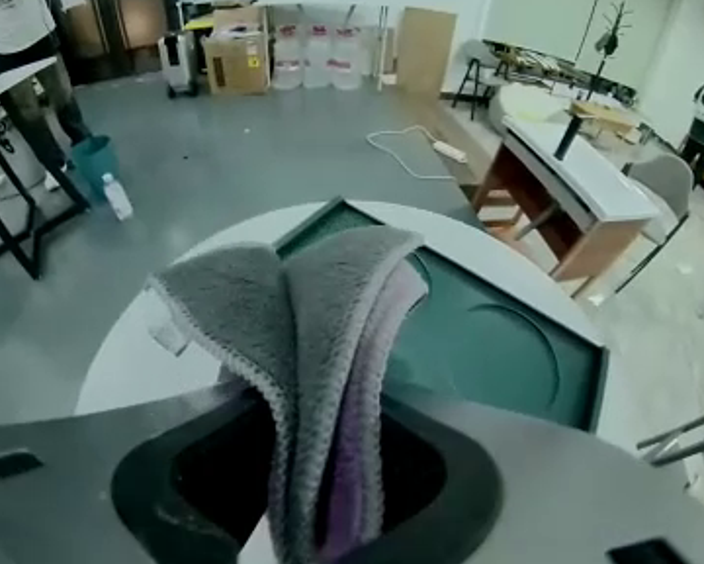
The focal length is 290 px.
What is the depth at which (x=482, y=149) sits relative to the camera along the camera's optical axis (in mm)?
2129

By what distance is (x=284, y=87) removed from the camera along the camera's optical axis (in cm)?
219.7

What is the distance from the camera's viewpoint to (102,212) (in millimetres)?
1139

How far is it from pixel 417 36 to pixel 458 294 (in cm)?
332.1

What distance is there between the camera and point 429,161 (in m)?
1.654

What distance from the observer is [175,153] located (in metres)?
1.476

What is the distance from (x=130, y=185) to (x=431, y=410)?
1.788 metres

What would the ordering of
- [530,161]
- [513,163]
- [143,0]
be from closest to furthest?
[530,161]
[513,163]
[143,0]

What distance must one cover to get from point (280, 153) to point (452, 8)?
2573 millimetres

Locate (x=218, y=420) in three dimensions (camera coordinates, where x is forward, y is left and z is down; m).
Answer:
(0.074, 0.035, 0.039)

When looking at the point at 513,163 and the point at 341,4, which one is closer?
the point at 513,163

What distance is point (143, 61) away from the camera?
7.287 ft

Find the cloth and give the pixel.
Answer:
(311, 331)

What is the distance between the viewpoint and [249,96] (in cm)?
202.1

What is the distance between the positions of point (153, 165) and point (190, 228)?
2.170 ft

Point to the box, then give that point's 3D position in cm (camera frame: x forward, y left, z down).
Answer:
[513,353], at (19.1, -10.7, 5.0)

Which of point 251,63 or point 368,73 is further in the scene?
point 368,73

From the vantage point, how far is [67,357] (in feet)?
2.486

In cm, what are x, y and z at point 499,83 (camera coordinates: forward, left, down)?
(258.6, -164.7, -202.5)
